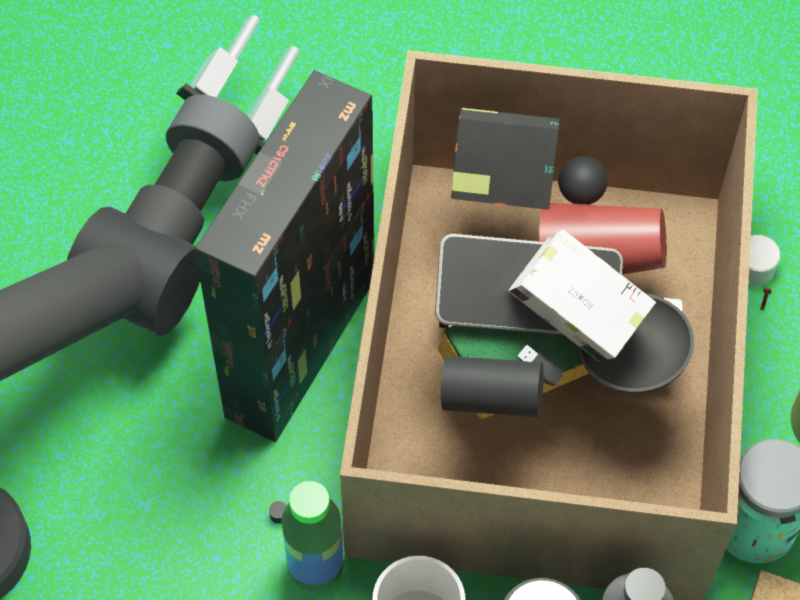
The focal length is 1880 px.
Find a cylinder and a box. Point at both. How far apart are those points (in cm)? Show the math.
Cylinder: at (492, 386), depth ≈ 146.9 cm
Box: at (291, 254), depth ≈ 142.7 cm
Gap across the image ≈ 18.5 cm
Depth gap = 146.9 - 142.7 = 4.2 cm
Distance = √(gap across the image² + depth gap²) = √(18.5² + 4.2²) = 19.0 cm
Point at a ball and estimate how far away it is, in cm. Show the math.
Pixel: (582, 180)
Edges: (558, 180), (607, 180)
Span in pixels = 607 - 558 = 49 px
True span ≈ 4.2 cm
Distance from the camera = focal length × true span / span in pixels = 1880 × 4.2 / 49 = 161.1 cm
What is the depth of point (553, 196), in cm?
174.1
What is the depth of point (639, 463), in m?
1.611
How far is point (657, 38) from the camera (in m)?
1.833
